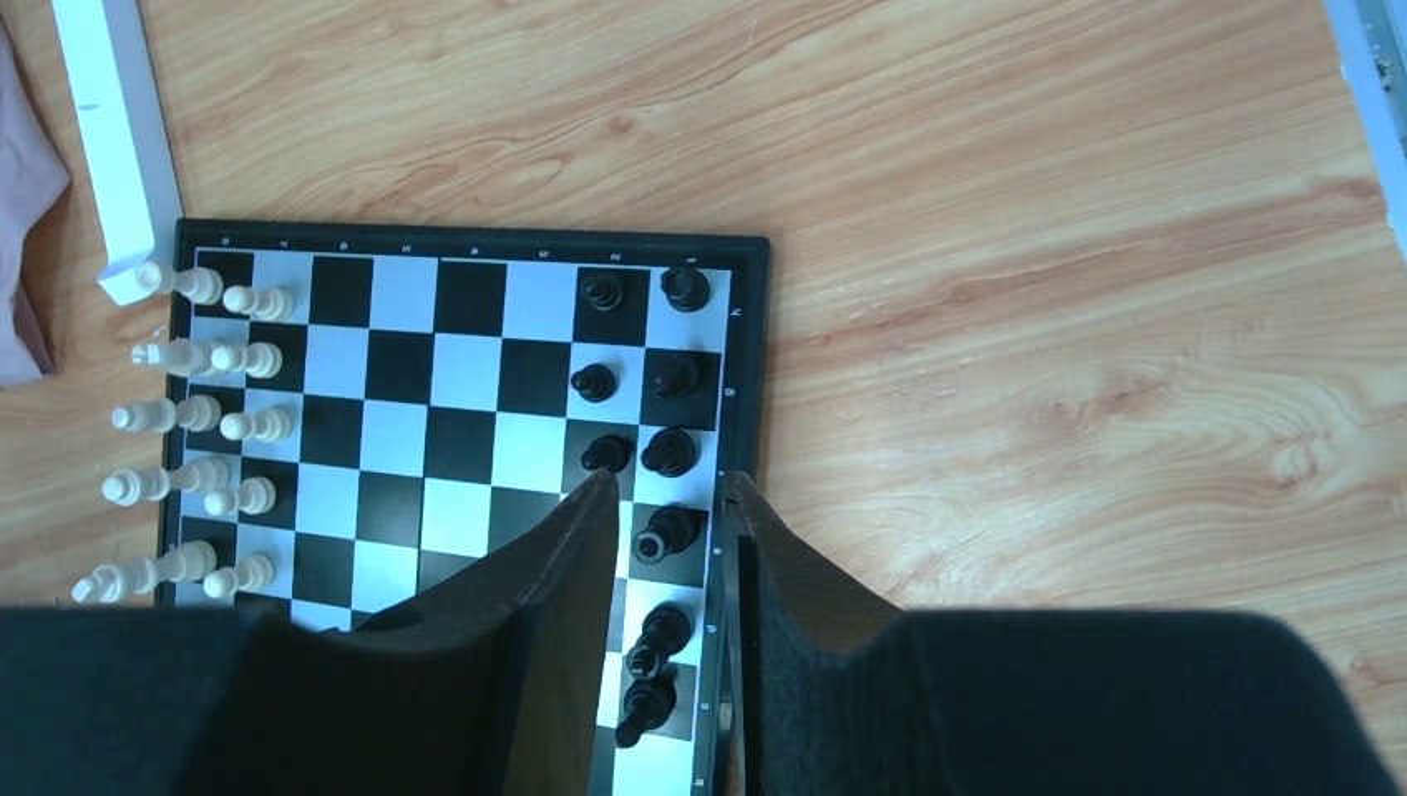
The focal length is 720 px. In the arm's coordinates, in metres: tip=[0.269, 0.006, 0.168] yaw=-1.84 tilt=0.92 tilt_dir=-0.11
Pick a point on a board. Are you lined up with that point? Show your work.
Board: at (437, 339)
Where the gripper would land if lowered straight down: (757, 454)
Error right in the picture: about -0.137 m
Error up in the picture: about 0.048 m
Picture right, in the arm's axes = (cos(yaw), sin(yaw)) = (cos(-1.84), sin(-1.84)) = (-0.266, -0.964)
Picture up, in the arm's axes = (-sin(yaw), cos(yaw)) = (0.964, -0.266)
Move = error right * picture right + error up * picture up = -0.137 * (-0.266, -0.964) + 0.048 * (0.964, -0.266) = (0.083, 0.119) m
Target = tip + move = (0.269, 0.006) + (0.083, 0.119) = (0.352, 0.125) m
Length of the move = sqrt(0.083^2 + 0.119^2) = 0.145 m
Lined up (within 0.02 m)? 0.145 >= 0.02, so no
